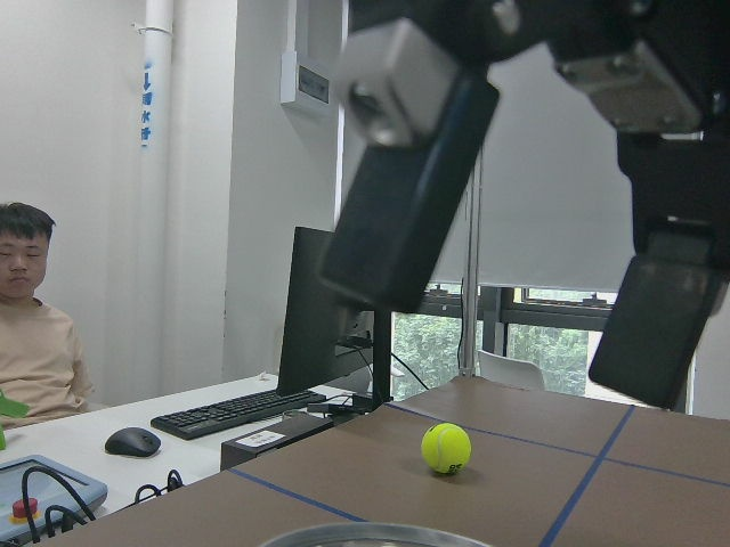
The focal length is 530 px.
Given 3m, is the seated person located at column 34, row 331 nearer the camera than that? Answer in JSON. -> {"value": true}
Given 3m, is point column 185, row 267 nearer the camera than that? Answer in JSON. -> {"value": true}
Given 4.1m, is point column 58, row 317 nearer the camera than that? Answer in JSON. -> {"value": true}
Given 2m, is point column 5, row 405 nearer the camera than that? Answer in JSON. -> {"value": true}
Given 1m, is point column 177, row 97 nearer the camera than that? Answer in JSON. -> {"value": false}
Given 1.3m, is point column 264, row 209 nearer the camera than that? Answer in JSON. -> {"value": false}
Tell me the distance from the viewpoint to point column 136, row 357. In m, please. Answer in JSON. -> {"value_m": 2.31}
